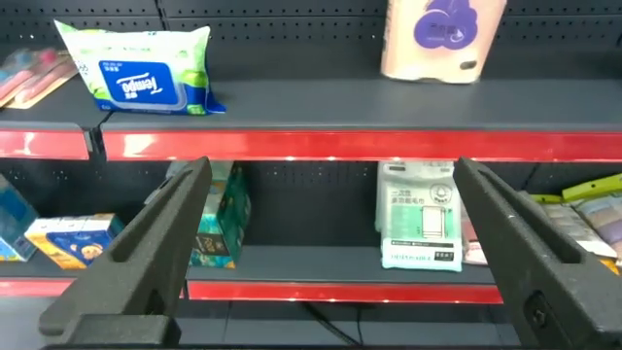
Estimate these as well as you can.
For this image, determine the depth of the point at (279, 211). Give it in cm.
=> 85.1 centimeters
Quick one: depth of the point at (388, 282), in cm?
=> 70.4 centimeters
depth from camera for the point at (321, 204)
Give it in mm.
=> 862 millimeters
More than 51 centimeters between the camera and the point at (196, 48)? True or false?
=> false
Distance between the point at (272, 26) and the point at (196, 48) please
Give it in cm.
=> 28.8 centimeters
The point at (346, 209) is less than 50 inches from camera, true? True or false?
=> true
